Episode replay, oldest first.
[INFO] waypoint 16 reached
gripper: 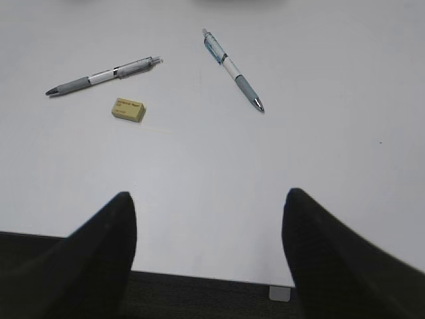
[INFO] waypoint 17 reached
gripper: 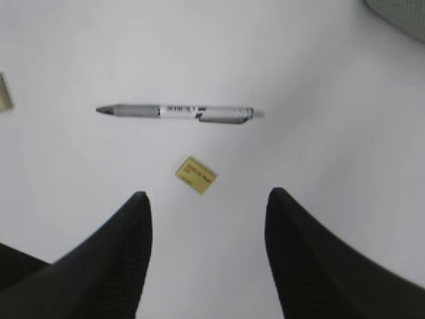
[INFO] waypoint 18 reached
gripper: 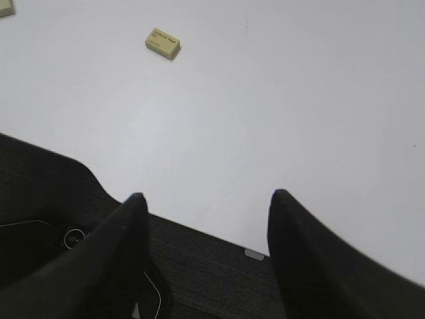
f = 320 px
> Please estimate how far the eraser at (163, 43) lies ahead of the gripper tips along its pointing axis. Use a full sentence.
The gripper's remaining advance to be level with the eraser at (163, 43) is 0.267 meters.
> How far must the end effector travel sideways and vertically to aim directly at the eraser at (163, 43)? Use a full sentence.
The alignment correction needed for the eraser at (163, 43) in the gripper's frame is 0.046 meters left and 0.029 meters up.
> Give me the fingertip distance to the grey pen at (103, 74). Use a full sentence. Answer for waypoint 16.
The distance separating the grey pen at (103, 74) from the fingertips is 0.336 meters.
